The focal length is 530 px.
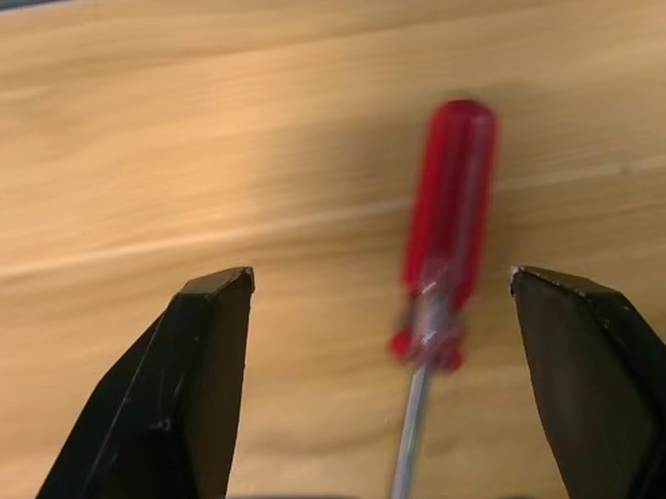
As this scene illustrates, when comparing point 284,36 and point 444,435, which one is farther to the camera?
point 284,36

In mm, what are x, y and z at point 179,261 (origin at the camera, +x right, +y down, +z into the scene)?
(-55, 5, 188)

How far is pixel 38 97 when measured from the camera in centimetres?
20.6

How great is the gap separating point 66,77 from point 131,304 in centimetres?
9.6

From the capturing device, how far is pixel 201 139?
196 mm

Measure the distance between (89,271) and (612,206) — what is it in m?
0.186

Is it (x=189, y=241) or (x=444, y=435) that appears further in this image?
(x=189, y=241)

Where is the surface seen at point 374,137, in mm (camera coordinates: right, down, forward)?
(15, -40, 189)

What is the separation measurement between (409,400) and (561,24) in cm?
14.9

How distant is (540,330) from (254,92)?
0.474 ft

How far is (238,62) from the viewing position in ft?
0.659

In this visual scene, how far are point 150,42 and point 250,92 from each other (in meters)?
0.048

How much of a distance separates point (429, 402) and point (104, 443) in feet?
0.409

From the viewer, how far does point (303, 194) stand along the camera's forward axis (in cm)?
18.7

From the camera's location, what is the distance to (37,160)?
20.1 cm

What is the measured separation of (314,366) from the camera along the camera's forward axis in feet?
0.573

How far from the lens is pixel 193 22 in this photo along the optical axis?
20.6 centimetres

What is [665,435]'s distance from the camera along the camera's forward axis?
0.062 m

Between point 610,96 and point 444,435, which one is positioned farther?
point 610,96

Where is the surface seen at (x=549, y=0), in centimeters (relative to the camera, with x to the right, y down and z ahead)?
(8.3, -9.5, 19.6)

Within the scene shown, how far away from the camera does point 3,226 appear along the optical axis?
197 mm
